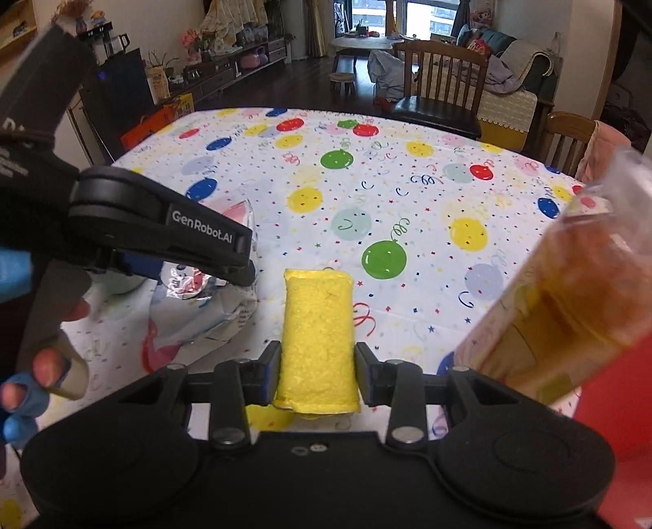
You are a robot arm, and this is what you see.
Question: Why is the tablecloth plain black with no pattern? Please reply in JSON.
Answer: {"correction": "The tablecloth isn't plain black; it is white with colourful balloons."}

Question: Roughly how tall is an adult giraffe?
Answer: About 5 metres

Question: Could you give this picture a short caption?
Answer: Robot gripper at a party-themed table

Question: Estimate the distance between the camera and the yellow sponge at pixel (318, 338). In cm, please.
Answer: 13.7

Question: how far behind the spot at pixel (263, 412), depth-wise, is the spot at pixel (524, 202)? In cm, please.
Answer: 12.8

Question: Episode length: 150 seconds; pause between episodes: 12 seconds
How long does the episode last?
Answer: 150 seconds

Question: Checking: how far is the spot at pixel (157, 73) from my camera right now? In cm, please.
Answer: 178.0

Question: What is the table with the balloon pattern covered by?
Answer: A white tablecloth

Question: Guess how far the spot at pixel (359, 78) is from the lens. In cm, please.
Answer: 283.2

